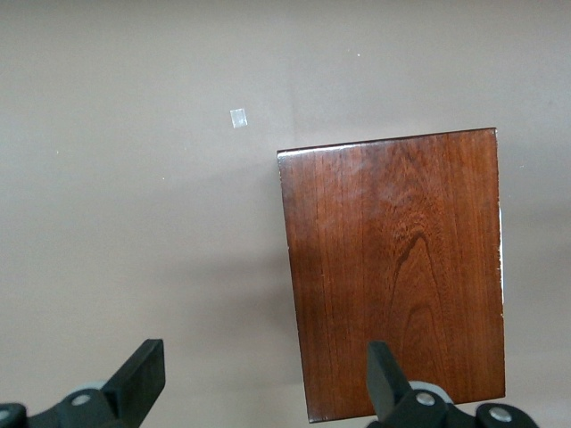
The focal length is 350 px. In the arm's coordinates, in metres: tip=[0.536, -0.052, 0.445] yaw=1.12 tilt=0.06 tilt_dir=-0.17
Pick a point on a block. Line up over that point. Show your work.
Block: pixel (393, 218)
Going straight down, the gripper lands at: (278, 215)
Offset right in the picture: about 0.138 m
Offset up in the picture: about 0.022 m
Picture right, in the arm's axes = (cos(yaw), sin(yaw)) = (cos(1.12), sin(1.12)) = (0.436, 0.900)
Picture up, in the arm's axes = (-sin(yaw), cos(yaw)) = (-0.900, 0.436)
Move = offset right * picture right + offset up * picture up = 0.138 * (0.436, 0.900) + 0.022 * (-0.900, 0.436) = (0.040, 0.134) m
Goal = tip + move = (0.536, -0.052) + (0.040, 0.134) = (0.576, 0.082) m
Length of the move = sqrt(0.040^2 + 0.134^2) = 0.140 m
Already lined up (within 0.02 m)? 0.140 >= 0.02, so no
